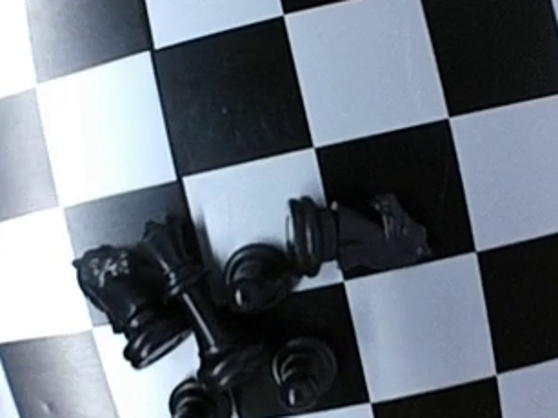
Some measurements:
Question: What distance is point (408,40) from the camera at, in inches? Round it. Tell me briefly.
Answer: Point (408,40) lies at roughly 5 in from the camera.

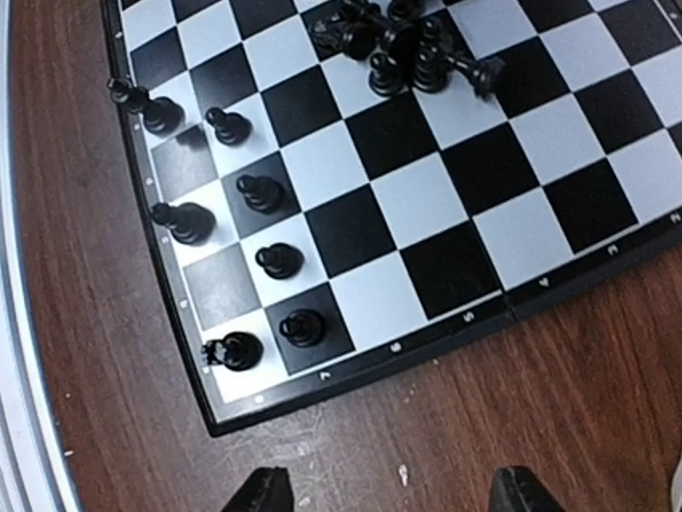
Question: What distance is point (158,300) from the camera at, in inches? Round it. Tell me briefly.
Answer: Point (158,300) lies at roughly 10 in from the camera.

